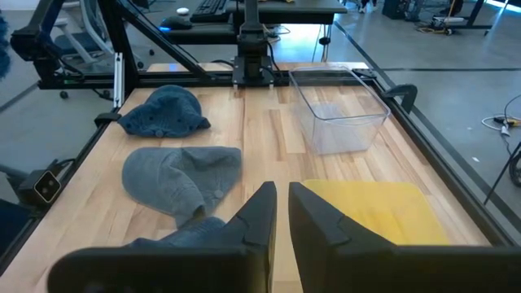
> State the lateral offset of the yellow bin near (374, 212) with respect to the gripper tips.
18.0 centimeters right
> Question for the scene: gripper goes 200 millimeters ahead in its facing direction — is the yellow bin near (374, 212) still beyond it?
yes
